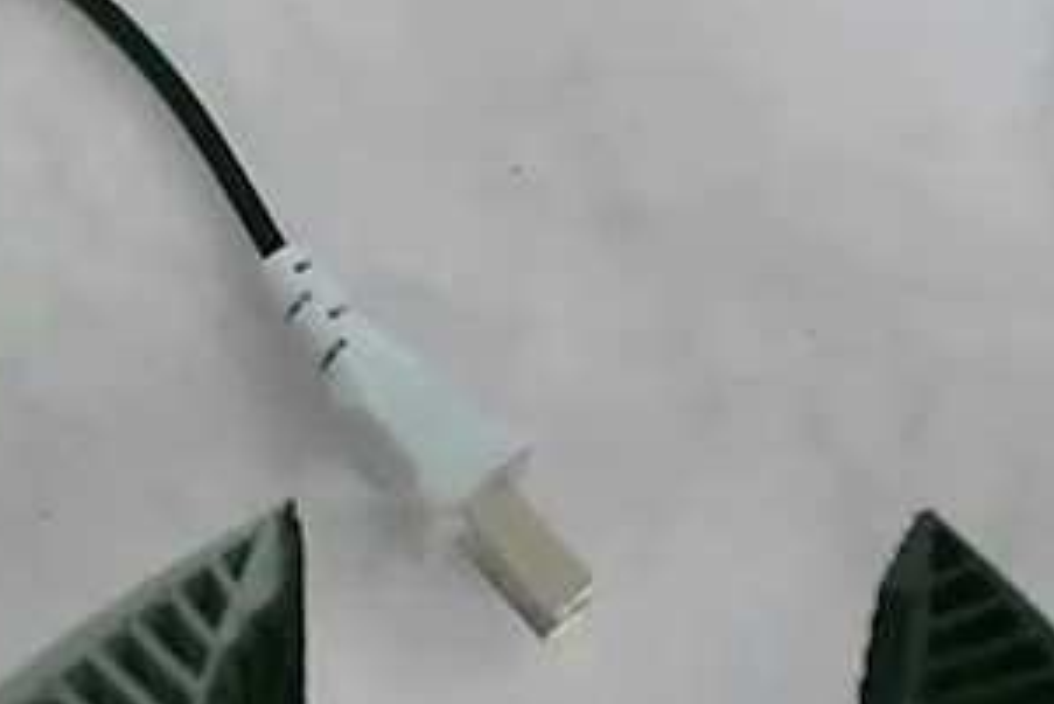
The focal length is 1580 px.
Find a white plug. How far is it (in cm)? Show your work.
Pixel: (460, 457)
Endpoints: (279, 252), (586, 597)
Span in pixels = √((586 - 279)² + (597 - 252)²) = 462 px
Real span ≈ 5.2 cm
Depth = focal length · real span / span in pixels = 1580 · 5.2 / 462 = 17.8 cm
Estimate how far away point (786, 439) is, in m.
0.18
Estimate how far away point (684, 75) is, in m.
0.19
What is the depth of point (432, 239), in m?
0.19
